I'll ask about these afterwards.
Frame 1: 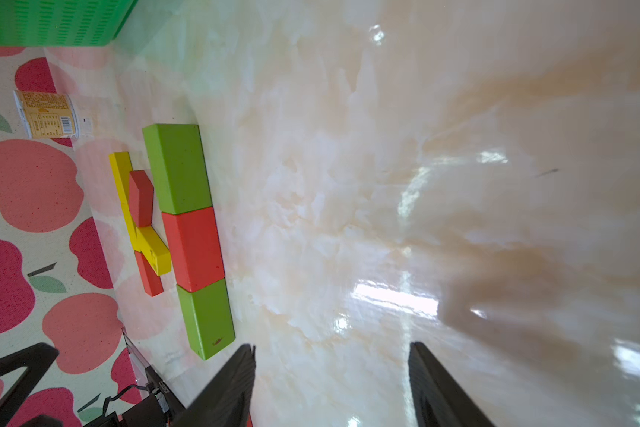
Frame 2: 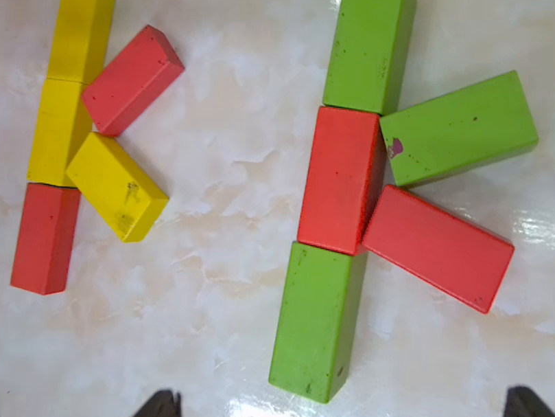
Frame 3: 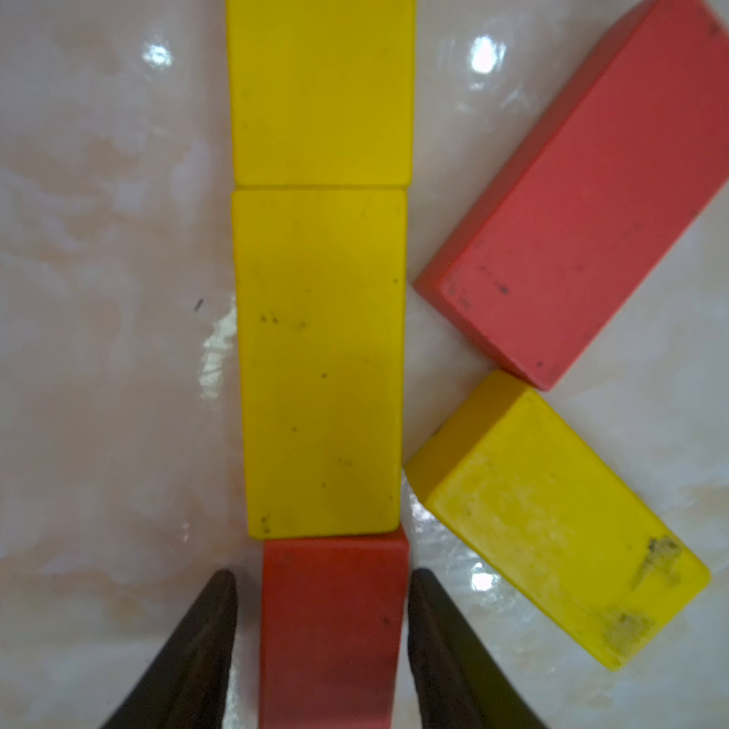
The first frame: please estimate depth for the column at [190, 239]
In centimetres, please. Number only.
19.5
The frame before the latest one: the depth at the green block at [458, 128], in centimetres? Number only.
19.1
